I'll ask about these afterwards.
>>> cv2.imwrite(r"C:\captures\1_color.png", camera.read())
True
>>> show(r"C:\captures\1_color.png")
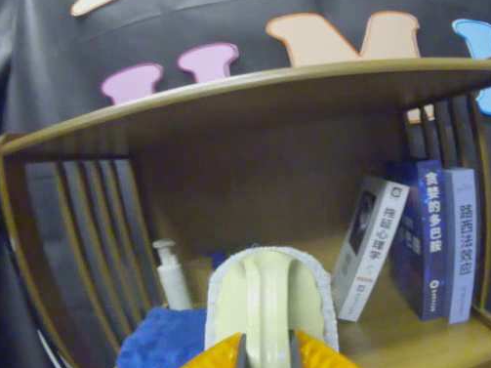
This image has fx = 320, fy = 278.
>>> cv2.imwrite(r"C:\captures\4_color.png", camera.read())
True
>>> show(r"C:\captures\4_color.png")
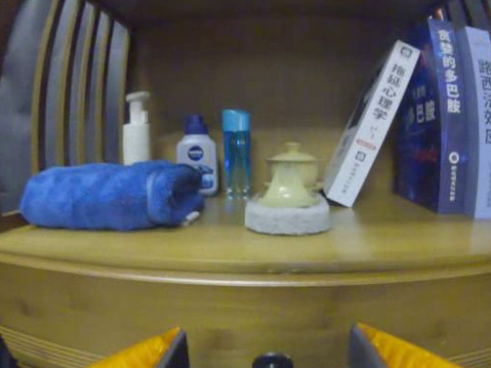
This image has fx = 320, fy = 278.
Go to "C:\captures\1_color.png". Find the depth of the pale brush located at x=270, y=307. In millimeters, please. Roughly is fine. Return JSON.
{"value_mm": 131}
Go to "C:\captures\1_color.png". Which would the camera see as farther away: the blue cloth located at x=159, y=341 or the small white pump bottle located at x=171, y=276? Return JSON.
{"value": "small white pump bottle"}
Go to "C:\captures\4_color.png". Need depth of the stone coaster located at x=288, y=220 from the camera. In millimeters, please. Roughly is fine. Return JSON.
{"value_mm": 247}
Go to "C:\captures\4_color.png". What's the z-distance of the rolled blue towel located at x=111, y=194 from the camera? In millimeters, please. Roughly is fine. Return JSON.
{"value_mm": 256}
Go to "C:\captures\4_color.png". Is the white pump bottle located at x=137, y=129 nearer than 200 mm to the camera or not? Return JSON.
{"value": false}
